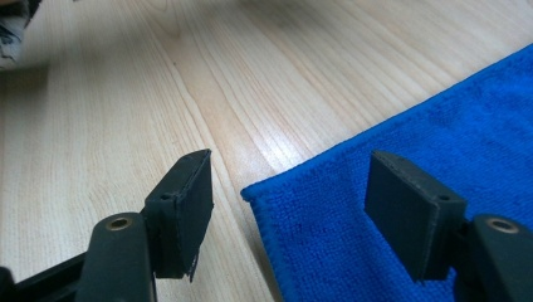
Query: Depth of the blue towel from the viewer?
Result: around 0.139 m
